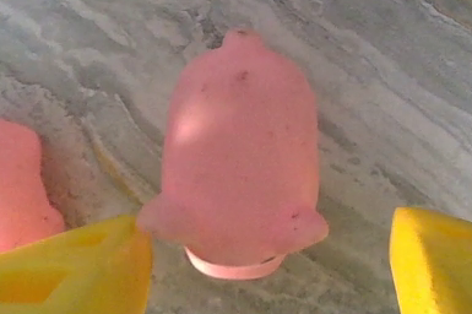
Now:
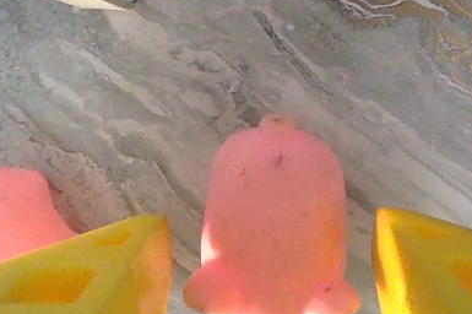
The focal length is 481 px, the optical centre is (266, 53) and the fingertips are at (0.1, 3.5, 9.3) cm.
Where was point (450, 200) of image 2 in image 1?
[431, 136]
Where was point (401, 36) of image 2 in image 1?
out of view
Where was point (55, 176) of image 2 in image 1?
[11, 108]
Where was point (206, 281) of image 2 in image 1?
[163, 208]
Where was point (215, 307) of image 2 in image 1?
[171, 235]
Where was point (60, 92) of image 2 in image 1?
[17, 20]
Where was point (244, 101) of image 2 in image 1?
[213, 29]
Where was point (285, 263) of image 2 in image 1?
[247, 187]
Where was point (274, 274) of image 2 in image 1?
[236, 201]
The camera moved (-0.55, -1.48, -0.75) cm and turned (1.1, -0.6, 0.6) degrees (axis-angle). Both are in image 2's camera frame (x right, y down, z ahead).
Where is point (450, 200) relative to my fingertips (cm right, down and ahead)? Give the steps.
In image 1: (431, 136)
Lens distortion: small
With the camera's turn undone = (431, 136) rotated by (-1.1, 0.6, -0.6) degrees = (438, 144)
Disparity in y = 144 - 200 = -56 px
Pixels from centre = 144 - 53 = 91 px
Depth = (focal length * move down - pixels from centre * move ahead) / disparity = (481 * (-1.48) - 91 * (-0.75)) / (-56) = (-711.88 - (-68.25)) / (-56) = -643.63 / (-56) = 11.5 cm
Right of the camera = (x - centre x) * depth / focal length = (450 - 266) * 11.5 / 481 = 4.4 cm
Down from the camera = (y - centre y) * depth / focal length = (200 - 53) * 11.5 / 481 = 3.5 cm
Offset = (right, down, depth) - fingertips = (4.4, 3.5, 11.5) - (0.1, 3.5, 9.3) = (4.3, 0.0, 2.2) cm
If I closed now, would that point be between the fingertips? no
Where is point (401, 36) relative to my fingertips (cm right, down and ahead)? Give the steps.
In image 1: out of view, so can't triangulate
Estimated depth: about 11.5 cm
Right of the camera = (x - centre x) * depth / focal length = (401 - 266) * 11.5 / 481 = 3.2 cm
Down from the camera = (y - centre y) * depth / focal length = (36 - 53) * 11.5 / 481 = -0.4 cm
Offset = (right, down, depth) - fingertips = (3.2, -0.4, 11.5) - (0.1, 3.5, 9.3) = (3.1, -3.9, 2.2) cm
If I closed now, would that point be between the fingertips? no
